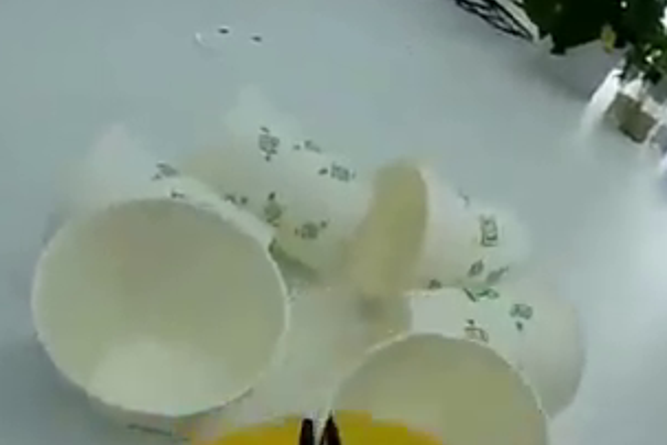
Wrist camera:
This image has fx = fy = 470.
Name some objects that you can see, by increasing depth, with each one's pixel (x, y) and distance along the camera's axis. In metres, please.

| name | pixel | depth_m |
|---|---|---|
| white paper cup | [119, 168] | 0.174 |
| white paper cup | [529, 324] | 0.181 |
| white paper cup | [417, 232] | 0.211 |
| white paper cup | [313, 199] | 0.215 |

